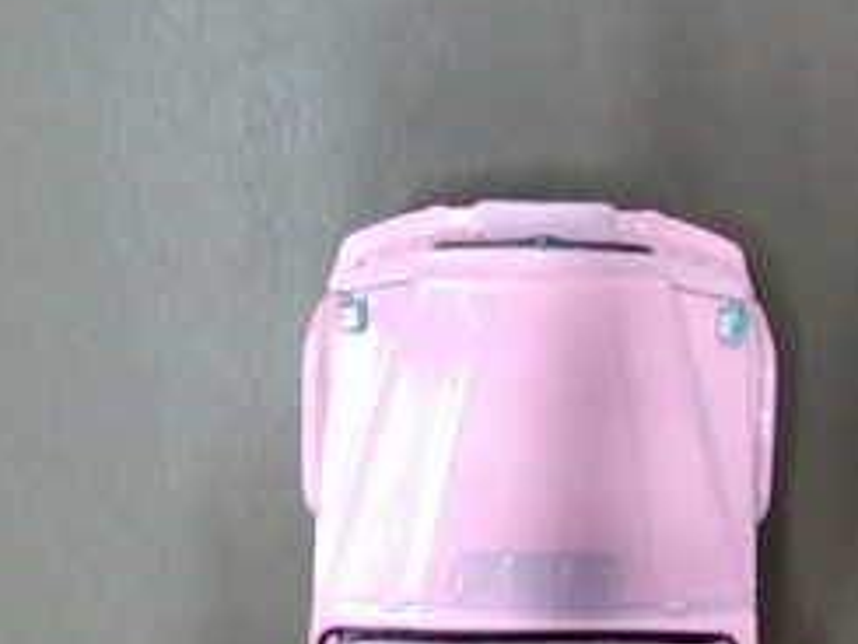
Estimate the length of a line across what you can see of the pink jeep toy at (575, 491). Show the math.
Actual size ≈ 4.7 cm
Edge pixels: (306, 491), (768, 491)
Size in the image = 768 - 306 = 462 px
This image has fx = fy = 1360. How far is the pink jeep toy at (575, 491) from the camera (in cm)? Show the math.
Depth = focal length * actual size / size in the image = 1360 * 4.7 / 462 = 13.8 cm
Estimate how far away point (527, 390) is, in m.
0.13
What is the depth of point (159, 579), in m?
0.17
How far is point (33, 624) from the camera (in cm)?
16.7
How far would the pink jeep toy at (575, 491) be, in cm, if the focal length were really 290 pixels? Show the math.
Depth = focal length * actual size / size in the image = 290 * 4.7 / 462 = 3.0 cm
